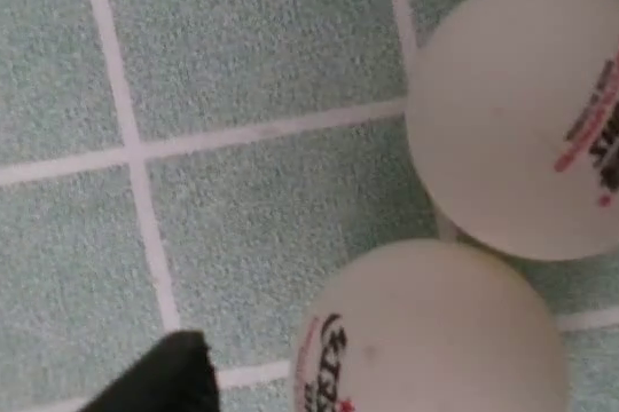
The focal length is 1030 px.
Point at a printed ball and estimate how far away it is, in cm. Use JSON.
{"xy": [429, 387], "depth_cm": 13.4}
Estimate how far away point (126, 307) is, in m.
0.17
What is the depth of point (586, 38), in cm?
12.8
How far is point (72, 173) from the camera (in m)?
0.17
